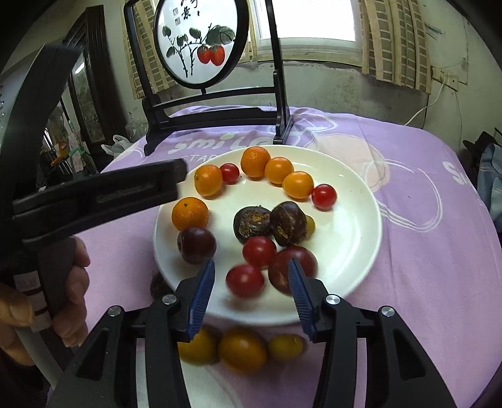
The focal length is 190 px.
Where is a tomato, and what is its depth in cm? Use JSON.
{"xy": [245, 280], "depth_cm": 14.7}
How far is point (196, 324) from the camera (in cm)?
7.3
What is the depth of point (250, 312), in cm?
14.0
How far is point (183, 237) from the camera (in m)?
0.174
